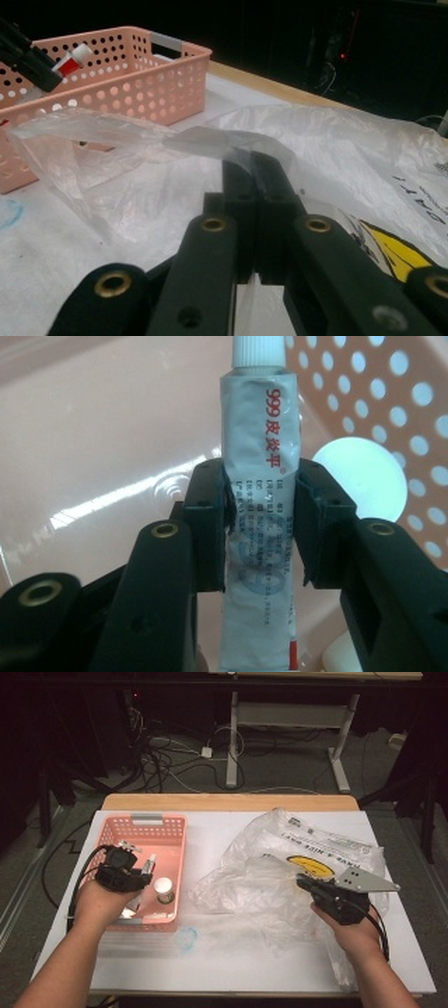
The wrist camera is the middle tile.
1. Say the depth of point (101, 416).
18.3cm
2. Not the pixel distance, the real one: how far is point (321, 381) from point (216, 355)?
7.0cm
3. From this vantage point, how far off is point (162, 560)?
6.5cm
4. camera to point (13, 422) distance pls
18.4cm
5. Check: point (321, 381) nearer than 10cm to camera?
No
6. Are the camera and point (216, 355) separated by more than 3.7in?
Yes
